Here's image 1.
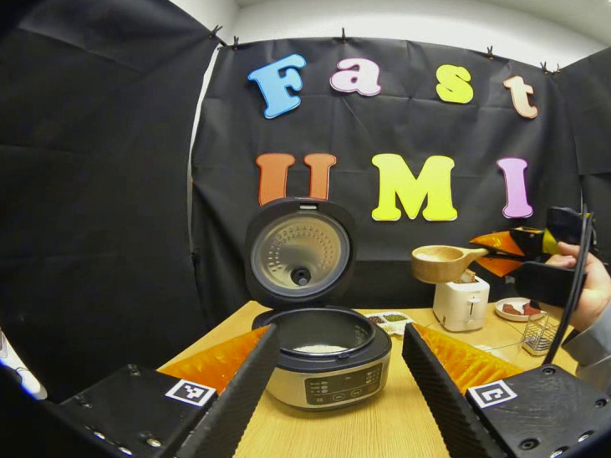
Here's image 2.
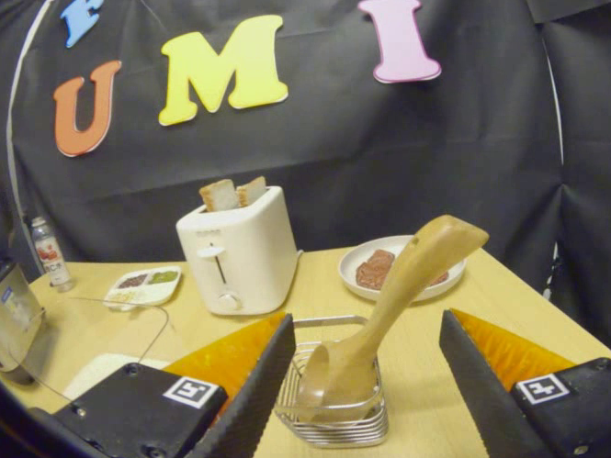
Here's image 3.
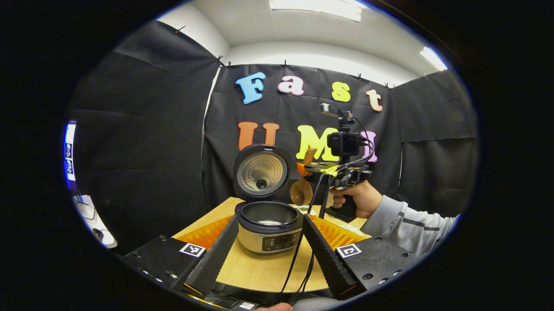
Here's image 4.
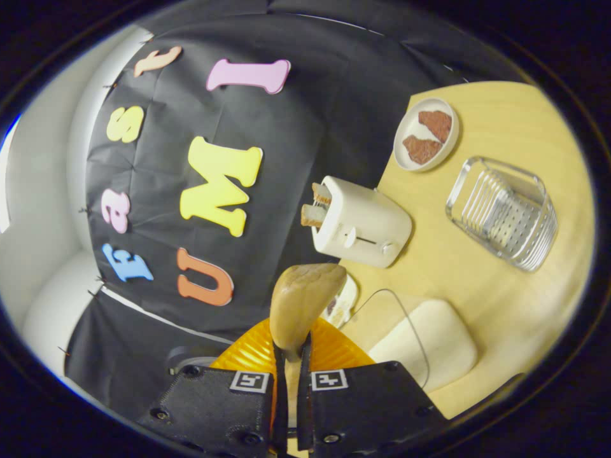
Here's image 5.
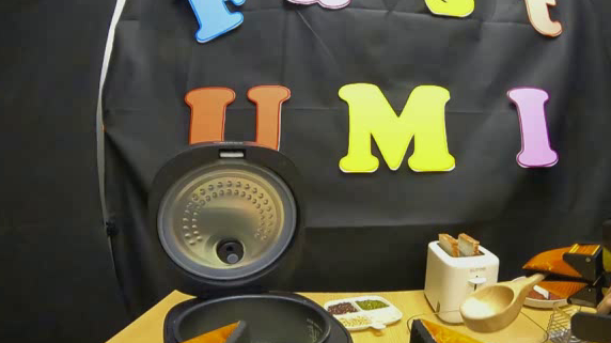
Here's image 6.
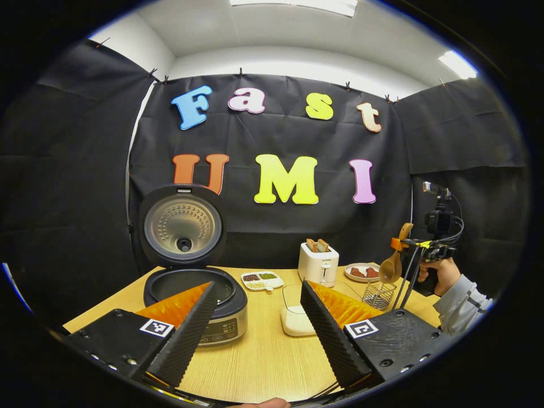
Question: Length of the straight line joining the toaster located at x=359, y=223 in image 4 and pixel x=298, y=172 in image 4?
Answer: 14.1 inches.

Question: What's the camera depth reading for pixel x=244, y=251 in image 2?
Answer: 14.9 inches.

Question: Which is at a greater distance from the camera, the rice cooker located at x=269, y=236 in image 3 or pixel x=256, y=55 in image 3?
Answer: Pixel x=256, y=55 in image 3.

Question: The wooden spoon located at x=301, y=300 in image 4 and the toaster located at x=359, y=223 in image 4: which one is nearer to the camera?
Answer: The wooden spoon.

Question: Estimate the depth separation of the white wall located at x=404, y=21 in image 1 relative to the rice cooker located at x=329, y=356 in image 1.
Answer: 22.3 inches.

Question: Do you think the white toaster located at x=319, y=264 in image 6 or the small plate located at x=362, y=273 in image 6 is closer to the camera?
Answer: The white toaster.

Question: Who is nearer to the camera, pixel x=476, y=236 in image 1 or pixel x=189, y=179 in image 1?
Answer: Pixel x=476, y=236 in image 1.

